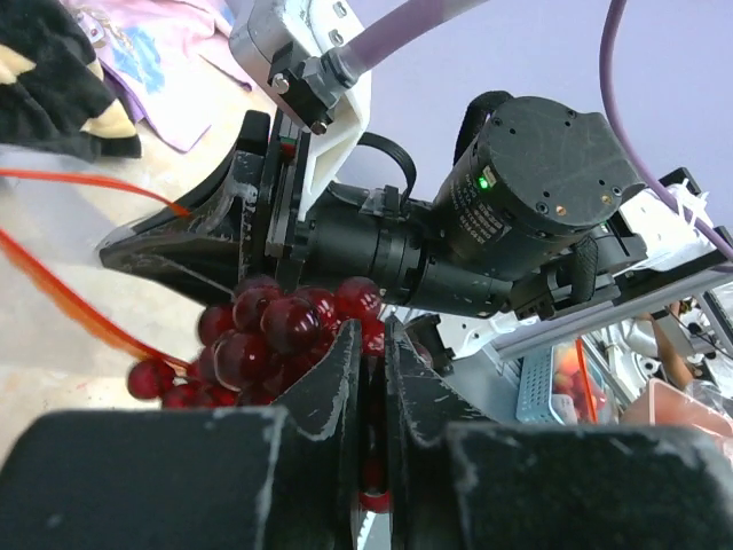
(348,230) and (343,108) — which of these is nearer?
(343,108)

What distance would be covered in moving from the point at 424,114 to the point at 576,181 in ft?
2.18

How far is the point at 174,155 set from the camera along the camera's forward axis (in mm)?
589

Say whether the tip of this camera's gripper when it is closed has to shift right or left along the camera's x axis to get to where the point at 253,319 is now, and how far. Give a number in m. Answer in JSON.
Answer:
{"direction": "left", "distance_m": 0.039}

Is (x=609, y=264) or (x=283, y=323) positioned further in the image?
(x=609, y=264)

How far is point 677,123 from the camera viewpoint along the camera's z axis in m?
0.63

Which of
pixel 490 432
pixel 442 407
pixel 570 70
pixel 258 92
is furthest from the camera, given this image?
pixel 258 92

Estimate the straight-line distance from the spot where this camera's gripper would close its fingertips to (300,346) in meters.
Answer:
0.03

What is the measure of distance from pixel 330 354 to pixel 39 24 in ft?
1.42

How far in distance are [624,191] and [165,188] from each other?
1.757 feet

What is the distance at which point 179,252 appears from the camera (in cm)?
21.7

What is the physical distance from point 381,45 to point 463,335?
0.47 meters

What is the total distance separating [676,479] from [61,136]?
1.706 ft

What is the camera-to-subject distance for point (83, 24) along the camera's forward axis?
0.53m

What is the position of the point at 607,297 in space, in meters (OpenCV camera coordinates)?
(0.131, 0.012, 0.247)

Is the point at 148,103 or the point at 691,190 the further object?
the point at 148,103

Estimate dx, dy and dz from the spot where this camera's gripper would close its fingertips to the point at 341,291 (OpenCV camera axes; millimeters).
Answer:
(-11, -14, 6)

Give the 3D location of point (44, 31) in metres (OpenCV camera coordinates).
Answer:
(-0.274, -0.204, 0.370)

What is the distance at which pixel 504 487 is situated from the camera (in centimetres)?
3.0

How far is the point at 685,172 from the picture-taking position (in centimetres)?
40.1

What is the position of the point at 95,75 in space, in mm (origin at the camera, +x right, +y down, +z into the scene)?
(-267, -194, 427)

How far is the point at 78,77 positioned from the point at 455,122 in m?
0.55

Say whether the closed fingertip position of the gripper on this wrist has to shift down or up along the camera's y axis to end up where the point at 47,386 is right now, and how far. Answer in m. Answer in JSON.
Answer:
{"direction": "down", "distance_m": 0.077}

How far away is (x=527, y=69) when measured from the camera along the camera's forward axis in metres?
0.68

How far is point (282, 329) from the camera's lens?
0.447 ft

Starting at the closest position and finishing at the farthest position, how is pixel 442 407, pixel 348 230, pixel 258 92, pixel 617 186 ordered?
1. pixel 442 407
2. pixel 617 186
3. pixel 348 230
4. pixel 258 92

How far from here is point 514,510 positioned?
30 millimetres
